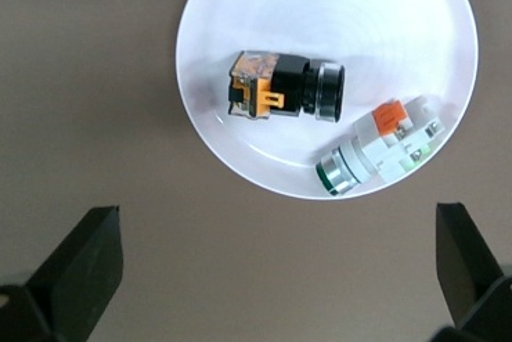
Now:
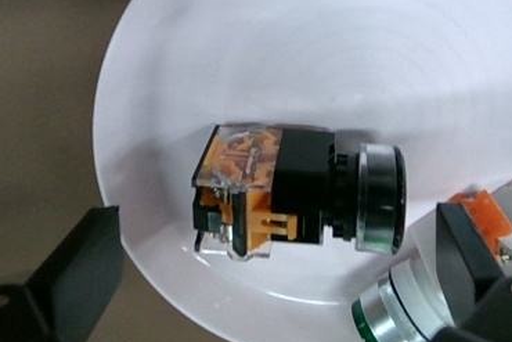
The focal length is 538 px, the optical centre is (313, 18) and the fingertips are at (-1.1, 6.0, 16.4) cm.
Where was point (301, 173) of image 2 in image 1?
[288, 73]
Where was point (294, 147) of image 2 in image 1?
[285, 61]
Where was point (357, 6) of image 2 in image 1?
out of view
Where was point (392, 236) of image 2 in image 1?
[334, 110]
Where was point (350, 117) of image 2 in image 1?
[320, 51]
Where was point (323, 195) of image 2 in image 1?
[298, 85]
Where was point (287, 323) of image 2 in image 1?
[278, 174]
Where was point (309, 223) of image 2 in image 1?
[290, 99]
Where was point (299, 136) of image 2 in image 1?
[288, 57]
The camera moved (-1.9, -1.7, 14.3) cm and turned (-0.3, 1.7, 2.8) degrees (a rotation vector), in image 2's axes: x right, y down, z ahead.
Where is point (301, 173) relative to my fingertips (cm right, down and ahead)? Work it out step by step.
Same point in image 1: (288, 73)
Lens distortion: small
Corrected for the turn = (288, 73) rotated by (0.3, -1.7, -2.8) degrees = (275, 72)
Disparity in y = 72 - 173 = -101 px
Pixels from centre = 72 - 18 = 54 px
Depth = (focal length * move down - pixels from centre * move ahead) / disparity = (538 * (-1.7) - 54 * 14.3) / (-101) = (-914.6 - 772.2) / (-101) = -1686.8 / (-101) = 16.7 cm
Right of the camera = (x - centre x) * depth / focal length = (301 - 313) * 16.7 / 538 = -0.4 cm
Down from the camera = (y - centre y) * depth / focal length = (173 - 18) * 16.7 / 538 = 4.8 cm
Offset = (right, down, depth) - fingertips = (-0.4, 4.8, 16.7) - (-1.1, 6.0, 16.4) = (0.7, -1.2, 0.3) cm
If I closed now, would that point be between the fingertips? maybe
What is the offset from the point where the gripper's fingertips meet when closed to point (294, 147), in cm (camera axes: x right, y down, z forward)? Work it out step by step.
Same point in image 1: (285, 61)
Lens distortion: small
Corrected for the turn = (285, 61) rotated by (0.3, -1.7, -2.8) degrees = (271, 60)
Disparity in y = 60 - 147 = -87 px
Pixels from centre = 60 - 18 = 42 px
Depth = (focal length * move down - pixels from centre * move ahead) / disparity = (538 * (-1.7) - 42 * 14.3) / (-87) = (-914.6 - 600.6) / (-87) = -1515.2 / (-87) = 17.4 cm
Right of the camera = (x - centre x) * depth / focal length = (294 - 313) * 17.4 / 538 = -0.6 cm
Down from the camera = (y - centre y) * depth / focal length = (147 - 18) * 17.4 / 538 = 4.2 cm
Offset = (right, down, depth) - fingertips = (-0.6, 4.2, 17.4) - (-1.1, 6.0, 16.4) = (0.5, -1.8, 1.0) cm
If I closed now, would that point be between the fingertips? maybe
